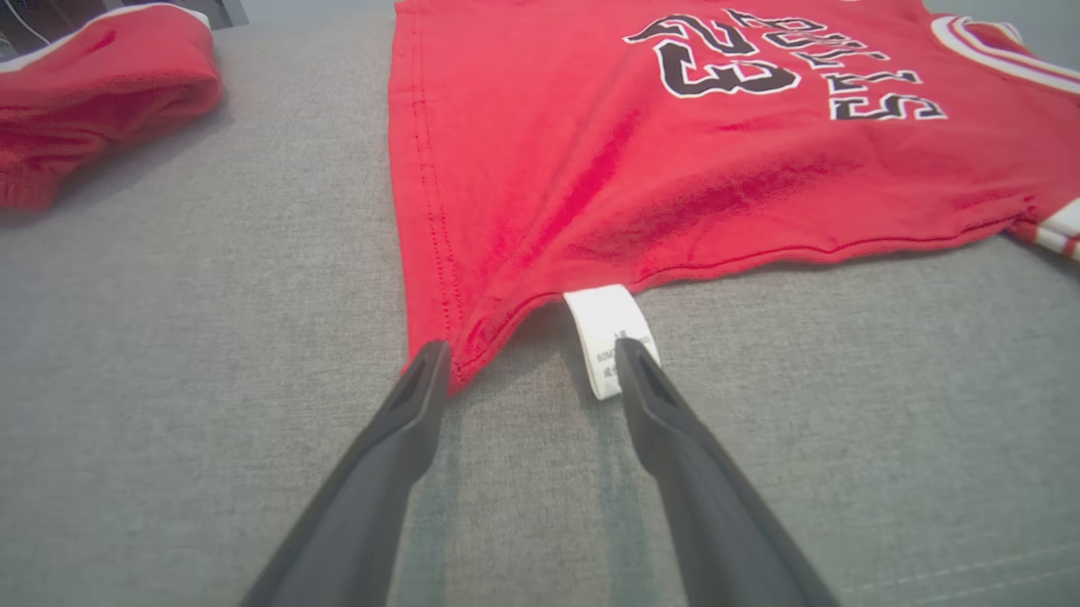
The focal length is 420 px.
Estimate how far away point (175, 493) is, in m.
0.114
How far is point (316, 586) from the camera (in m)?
0.052
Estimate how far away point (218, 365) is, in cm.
13.3
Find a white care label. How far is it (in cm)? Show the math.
Pixel: (603, 329)
Edges: (582, 347), (649, 327)
Span in the image = √((649 - 582)² + (347 - 327)²) = 70 px
True span ≈ 2.1 cm
Depth = focal length × true span / span in the image = 420 × 2.1 / 70 = 12.6 cm
